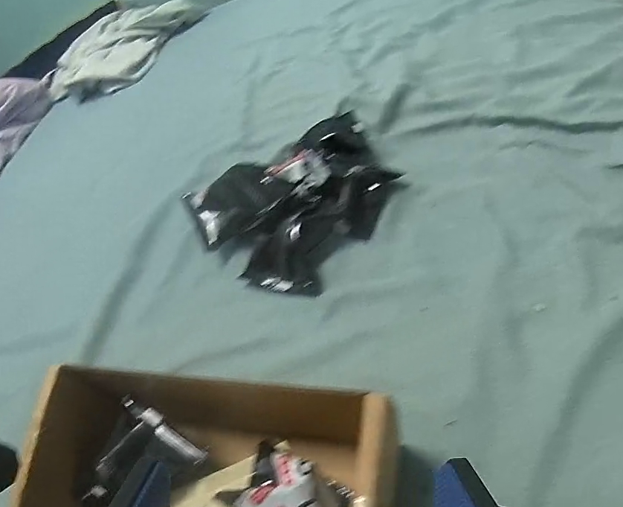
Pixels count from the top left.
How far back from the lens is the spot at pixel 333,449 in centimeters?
approximately 22.2 cm

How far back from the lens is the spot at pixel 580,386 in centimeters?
approximately 20.0 cm

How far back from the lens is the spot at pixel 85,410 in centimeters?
approximately 22.2 cm

